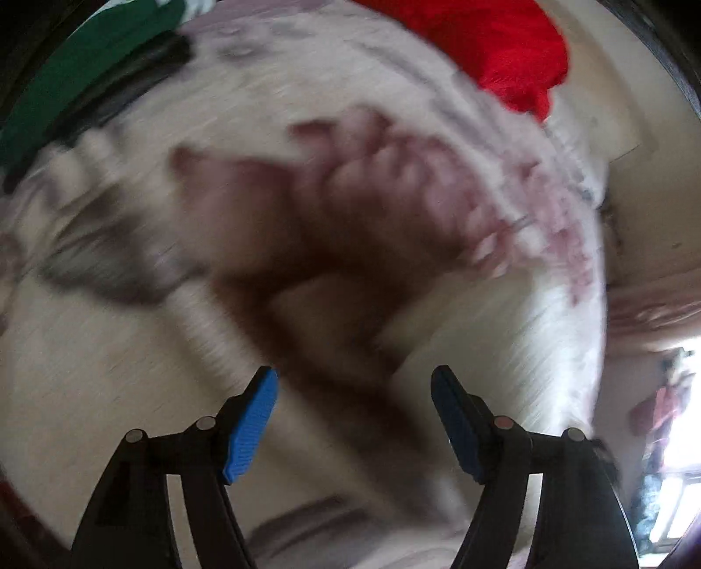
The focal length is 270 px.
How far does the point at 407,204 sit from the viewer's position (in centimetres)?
27.0

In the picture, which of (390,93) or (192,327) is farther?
(390,93)

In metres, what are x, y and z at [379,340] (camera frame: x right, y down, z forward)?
(0.025, 0.036, 0.226)

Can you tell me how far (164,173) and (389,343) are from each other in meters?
0.254

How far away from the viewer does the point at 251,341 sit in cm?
18.4

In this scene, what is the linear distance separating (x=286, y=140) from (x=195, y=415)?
0.260m

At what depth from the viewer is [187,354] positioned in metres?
0.165

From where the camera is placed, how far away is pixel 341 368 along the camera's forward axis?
0.685 feet

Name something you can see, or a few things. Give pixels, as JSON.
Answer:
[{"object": "green garment", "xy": [74, 83]}, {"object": "red garment", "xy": [503, 47]}, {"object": "bright window", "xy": [675, 489]}]

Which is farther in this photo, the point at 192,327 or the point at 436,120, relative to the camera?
the point at 436,120

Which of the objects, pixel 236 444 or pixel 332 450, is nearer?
pixel 236 444

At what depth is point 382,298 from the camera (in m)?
0.236

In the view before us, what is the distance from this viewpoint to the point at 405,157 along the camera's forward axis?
287mm

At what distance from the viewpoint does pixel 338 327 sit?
21.5 centimetres

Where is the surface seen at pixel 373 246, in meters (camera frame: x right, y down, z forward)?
(0.021, -0.048, 0.243)

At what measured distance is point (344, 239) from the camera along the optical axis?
23.2 cm

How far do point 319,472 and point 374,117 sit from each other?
39.1cm

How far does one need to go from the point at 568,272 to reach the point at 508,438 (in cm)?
65.8
